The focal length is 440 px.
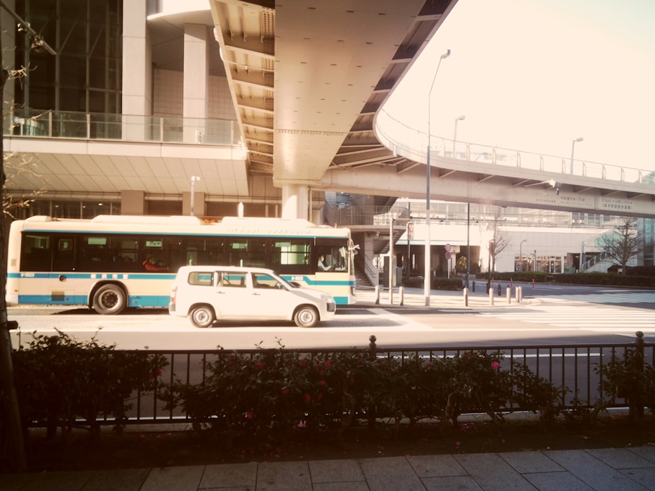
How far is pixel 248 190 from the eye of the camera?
88.2 ft

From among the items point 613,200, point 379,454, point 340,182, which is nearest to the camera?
point 379,454

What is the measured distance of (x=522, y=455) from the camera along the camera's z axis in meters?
4.64

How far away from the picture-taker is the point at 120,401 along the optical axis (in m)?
4.69

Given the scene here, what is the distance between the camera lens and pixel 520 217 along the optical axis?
70.7 metres

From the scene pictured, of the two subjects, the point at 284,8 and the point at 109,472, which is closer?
the point at 109,472

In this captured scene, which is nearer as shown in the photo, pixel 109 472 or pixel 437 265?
pixel 109 472

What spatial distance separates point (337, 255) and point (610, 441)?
523 inches

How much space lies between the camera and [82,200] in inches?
1047

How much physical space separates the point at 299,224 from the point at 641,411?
14.0m

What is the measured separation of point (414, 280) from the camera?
40075 mm

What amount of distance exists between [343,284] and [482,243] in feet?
156

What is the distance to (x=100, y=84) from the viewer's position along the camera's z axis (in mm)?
30911

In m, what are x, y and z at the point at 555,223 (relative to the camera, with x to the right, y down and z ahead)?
(36.57, -3.55, 70.31)

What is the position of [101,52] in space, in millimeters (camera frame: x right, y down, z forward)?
(-15493, -13271, 30953)

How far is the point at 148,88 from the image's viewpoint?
87.2ft

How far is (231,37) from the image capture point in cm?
918

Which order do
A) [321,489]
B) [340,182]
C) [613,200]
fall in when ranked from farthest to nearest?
[613,200] → [340,182] → [321,489]

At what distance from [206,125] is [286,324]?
13.0m

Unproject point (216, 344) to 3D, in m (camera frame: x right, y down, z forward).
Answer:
(-2.71, 2.43, 10.89)

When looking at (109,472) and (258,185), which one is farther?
(258,185)

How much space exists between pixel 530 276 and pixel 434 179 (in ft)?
110

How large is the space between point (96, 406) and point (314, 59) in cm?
660
